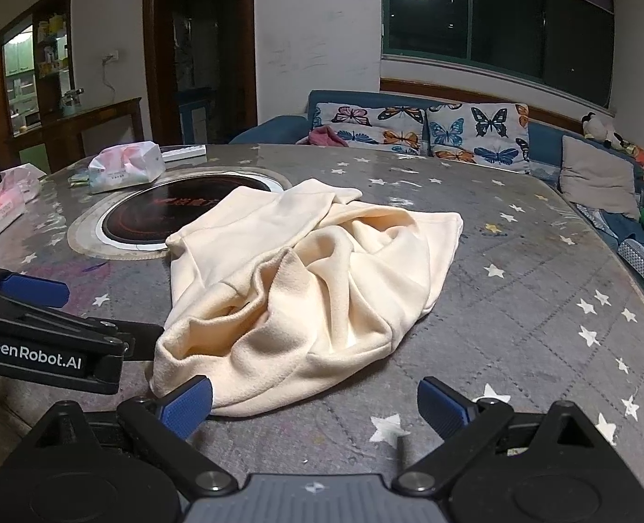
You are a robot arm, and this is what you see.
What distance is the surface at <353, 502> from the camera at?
about 0.05 m
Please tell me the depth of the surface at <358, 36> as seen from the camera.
about 1.81 m
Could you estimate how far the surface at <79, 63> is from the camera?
about 2.02 m
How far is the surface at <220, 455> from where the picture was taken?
about 0.15 m
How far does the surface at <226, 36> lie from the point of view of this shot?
about 3.31 m
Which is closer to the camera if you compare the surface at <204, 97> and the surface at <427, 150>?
the surface at <427, 150>
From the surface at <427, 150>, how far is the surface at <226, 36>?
about 3.01 m
